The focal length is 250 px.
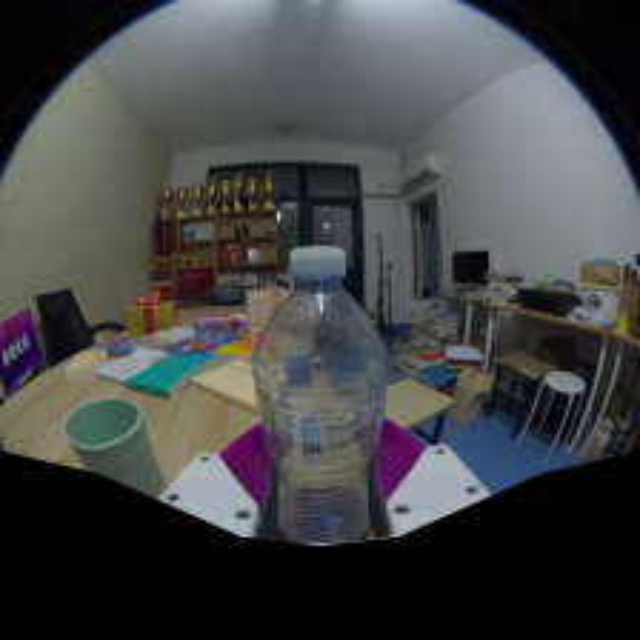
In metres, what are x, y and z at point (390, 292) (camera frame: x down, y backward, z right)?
(-0.352, -3.320, 0.935)

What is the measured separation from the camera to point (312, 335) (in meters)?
0.089

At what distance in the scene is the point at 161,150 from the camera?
83.55 inches

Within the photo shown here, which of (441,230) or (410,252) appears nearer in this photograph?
(441,230)

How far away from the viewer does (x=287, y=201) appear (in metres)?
3.057

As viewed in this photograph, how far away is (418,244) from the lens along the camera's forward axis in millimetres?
3350

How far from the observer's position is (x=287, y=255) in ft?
10.439

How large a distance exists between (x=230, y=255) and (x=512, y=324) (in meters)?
3.158

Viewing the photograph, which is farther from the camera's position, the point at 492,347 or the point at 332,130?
the point at 332,130

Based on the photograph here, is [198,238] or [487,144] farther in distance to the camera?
[198,238]

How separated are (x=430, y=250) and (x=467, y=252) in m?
0.952

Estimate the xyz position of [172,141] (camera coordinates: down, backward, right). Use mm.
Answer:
(-2291, -2118, -1923)

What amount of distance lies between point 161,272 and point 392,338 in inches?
124.12

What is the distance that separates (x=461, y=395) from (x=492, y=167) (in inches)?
78.18

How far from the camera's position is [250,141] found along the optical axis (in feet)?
8.747

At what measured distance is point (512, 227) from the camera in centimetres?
150.0

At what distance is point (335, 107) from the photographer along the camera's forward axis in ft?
6.562
